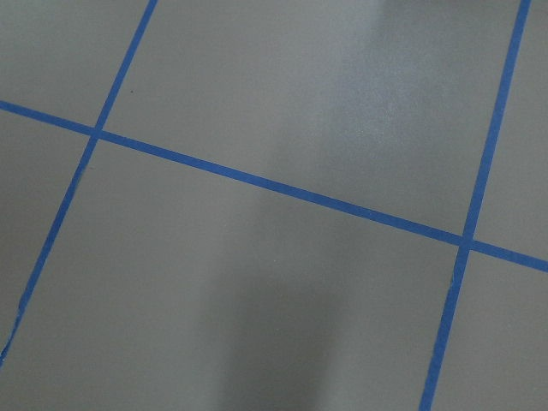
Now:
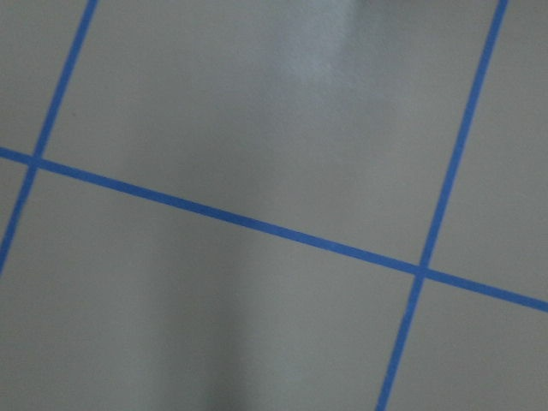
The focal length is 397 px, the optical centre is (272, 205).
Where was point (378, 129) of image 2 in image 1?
[360, 58]
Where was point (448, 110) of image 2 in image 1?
[430, 41]
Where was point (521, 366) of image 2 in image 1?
[514, 296]
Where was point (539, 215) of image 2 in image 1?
[528, 139]
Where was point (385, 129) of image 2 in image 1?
[368, 58]
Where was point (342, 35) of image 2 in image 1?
out of view
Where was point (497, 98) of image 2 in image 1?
[479, 30]
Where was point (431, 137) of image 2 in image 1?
[413, 65]
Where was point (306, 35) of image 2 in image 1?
out of view
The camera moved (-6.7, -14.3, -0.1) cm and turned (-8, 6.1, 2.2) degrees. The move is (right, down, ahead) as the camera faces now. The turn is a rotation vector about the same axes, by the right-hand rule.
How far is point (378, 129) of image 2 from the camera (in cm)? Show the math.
In image 1: (360, 58)
Lens distortion: small
Corrected for the turn = (360, 58) rotated by (8, -6.1, -2.2) degrees = (314, -8)
Shift in y = -8 - 129 = -137 px
Pixels from centre = -8 - 205 = -213 px
Depth = (focal length * move down - pixels from centre * move ahead) / shift = (397 * (-14.3) - (-213) * (-0.1)) / (-137) = (-5677.1 - 21.3) / (-137) = -5698.4 / (-137) = 41.6 cm
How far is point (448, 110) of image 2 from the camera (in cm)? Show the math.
In image 1: (430, 41)
Lens distortion: small
Corrected for the turn = (430, 41) rotated by (8, -6.1, -2.2) degrees = (384, -26)
Shift in y = -26 - 110 = -136 px
Pixels from centre = -26 - 205 = -231 px
Depth = (focal length * move down - pixels from centre * move ahead) / shift = (397 * (-14.3) - (-231) * (-0.1)) / (-136) = (-5677.1 - 23.1) / (-136) = -5700.2 / (-136) = 41.9 cm
